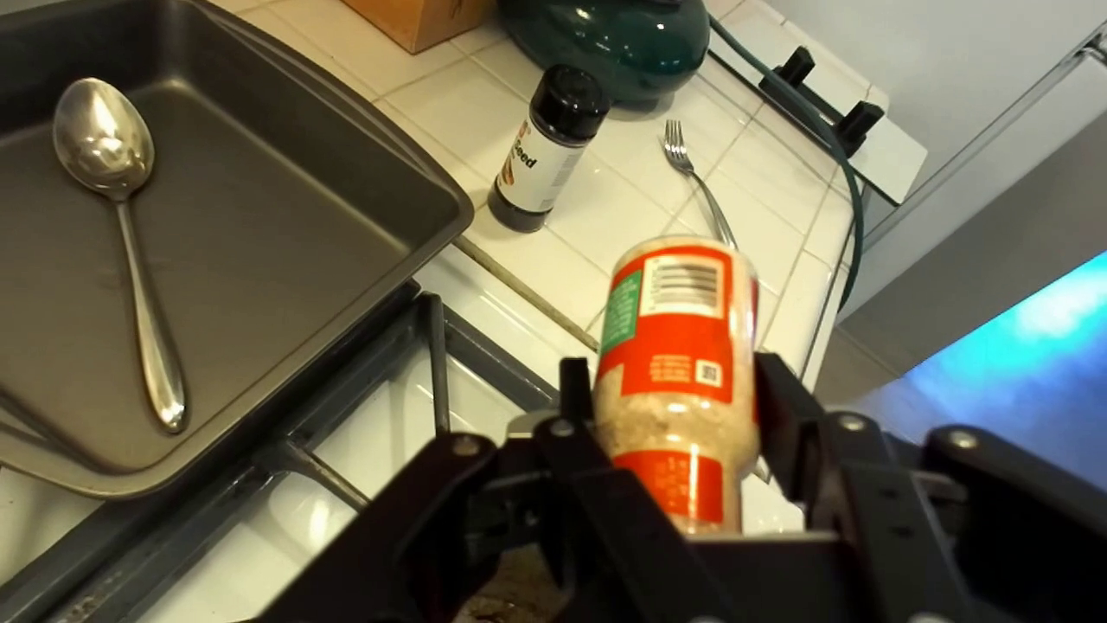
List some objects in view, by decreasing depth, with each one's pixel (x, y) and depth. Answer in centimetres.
- silver metal fork: [675, 150]; 58.4 cm
- dark green appliance: [638, 50]; 54.0 cm
- black lid seasoning bottle: [568, 106]; 36.8 cm
- dark metal baking pan: [278, 206]; 35.4 cm
- silver metal spoon: [99, 137]; 31.3 cm
- white gas stove: [222, 558]; 29.6 cm

